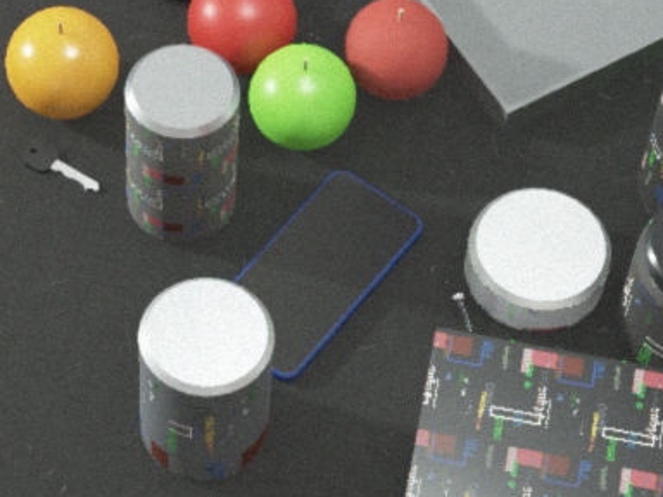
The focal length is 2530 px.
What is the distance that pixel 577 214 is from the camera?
152.3 cm

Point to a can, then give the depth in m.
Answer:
[206,377], 1.365 m

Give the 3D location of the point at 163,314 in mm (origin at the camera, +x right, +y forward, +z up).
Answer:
(-92, 1384, -36)

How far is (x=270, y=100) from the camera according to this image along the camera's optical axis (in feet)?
5.04

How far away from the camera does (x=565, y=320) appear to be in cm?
150.7

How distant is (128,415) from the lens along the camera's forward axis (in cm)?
147.4

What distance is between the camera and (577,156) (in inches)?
62.49

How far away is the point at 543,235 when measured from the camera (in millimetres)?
1514

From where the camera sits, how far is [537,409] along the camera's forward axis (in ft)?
4.78

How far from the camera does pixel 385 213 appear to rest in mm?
1547

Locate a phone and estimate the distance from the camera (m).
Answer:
[327,266], 1.525 m
